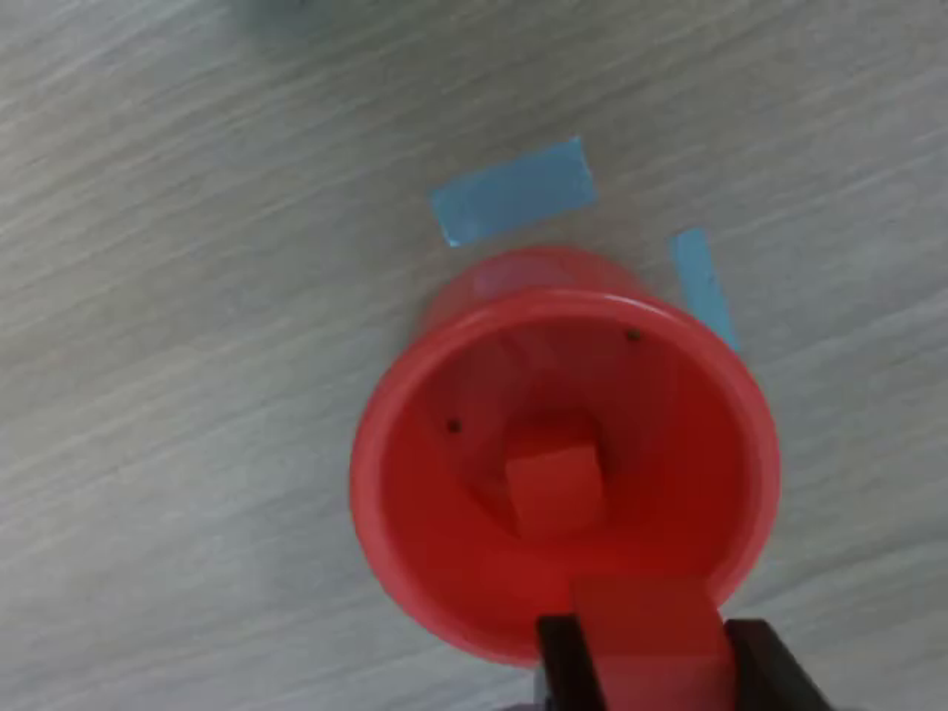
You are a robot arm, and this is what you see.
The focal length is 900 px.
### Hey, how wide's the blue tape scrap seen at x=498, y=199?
I'd say 1.8 centimetres.

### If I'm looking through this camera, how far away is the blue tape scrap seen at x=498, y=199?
About 25.1 centimetres.

